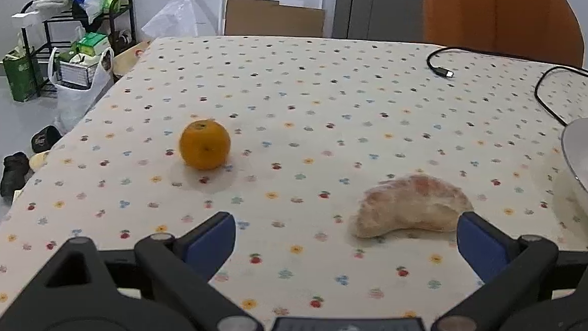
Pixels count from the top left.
An arm moving in from the image's right side grabs the first object it reaches horizontally. Which is it, the orange at pixel x=204, y=144 or the peeled pomelo segment?
The peeled pomelo segment
Which has fewer pixel columns between it and the image's left edge: the peeled pomelo segment or the orange at pixel x=204, y=144?
The orange
After a quarter turn clockwise of the image, which of the orange at pixel x=204, y=144 or the peeled pomelo segment lies closer to the left edge?
The peeled pomelo segment
